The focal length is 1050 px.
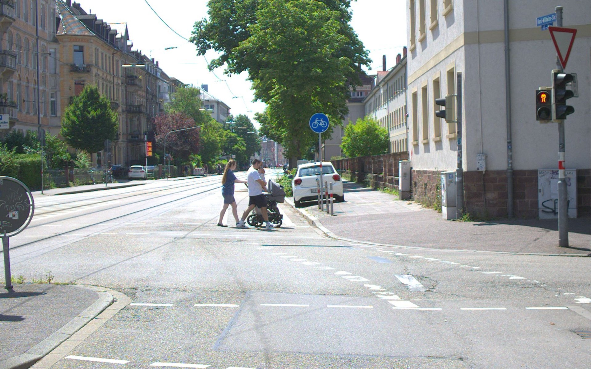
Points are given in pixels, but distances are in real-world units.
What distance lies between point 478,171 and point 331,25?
29994 mm

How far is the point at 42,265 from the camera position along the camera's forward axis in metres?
15.6

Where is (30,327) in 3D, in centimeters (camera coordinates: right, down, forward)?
(-239, 133, 960)

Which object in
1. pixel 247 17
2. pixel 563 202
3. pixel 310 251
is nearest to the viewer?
pixel 310 251

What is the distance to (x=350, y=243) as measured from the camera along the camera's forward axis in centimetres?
2047

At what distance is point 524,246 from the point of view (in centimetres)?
1904

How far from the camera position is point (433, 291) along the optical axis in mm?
12680

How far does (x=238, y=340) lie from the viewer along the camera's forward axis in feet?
30.2

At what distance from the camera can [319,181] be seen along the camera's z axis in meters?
35.5

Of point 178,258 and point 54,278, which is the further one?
point 178,258

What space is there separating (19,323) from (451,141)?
61.5 feet

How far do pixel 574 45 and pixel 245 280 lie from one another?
8.13 m

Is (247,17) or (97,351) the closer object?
(97,351)

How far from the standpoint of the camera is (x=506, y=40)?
75.3ft

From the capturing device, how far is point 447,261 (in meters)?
16.3

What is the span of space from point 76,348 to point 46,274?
559 centimetres

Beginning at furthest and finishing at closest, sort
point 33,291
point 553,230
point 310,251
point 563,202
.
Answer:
1. point 563,202
2. point 553,230
3. point 310,251
4. point 33,291

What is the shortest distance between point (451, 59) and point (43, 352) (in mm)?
19858

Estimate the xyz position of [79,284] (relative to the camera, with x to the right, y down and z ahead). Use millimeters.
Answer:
(-2547, 1228, 12533)

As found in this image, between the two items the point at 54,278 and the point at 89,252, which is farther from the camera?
the point at 89,252

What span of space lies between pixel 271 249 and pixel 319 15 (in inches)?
1361

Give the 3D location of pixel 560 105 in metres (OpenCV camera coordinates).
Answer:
(4.60, -1.29, 18.22)

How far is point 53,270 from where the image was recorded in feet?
48.3
